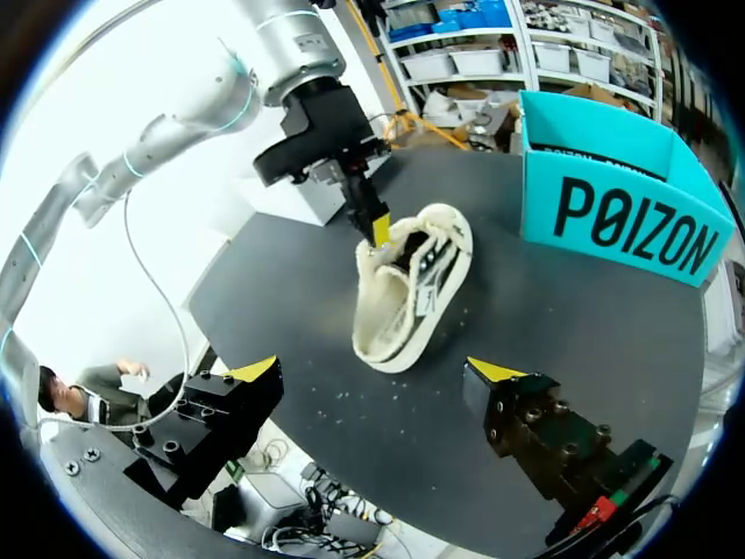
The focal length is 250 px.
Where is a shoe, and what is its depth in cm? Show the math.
Location: (408, 287)
Opposite edges: (355, 255), (447, 307)
Apparent size = sqrt((447 - 355)**2 + (307 - 255)**2) = 106 px
Actual size ~ 13.1 cm
Distance from the camera = focal length * actual size / apparent size = 250 * 13.1 / 106 = 30.9 cm
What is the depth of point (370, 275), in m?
0.30
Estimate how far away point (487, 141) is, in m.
1.39
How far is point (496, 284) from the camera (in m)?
0.30
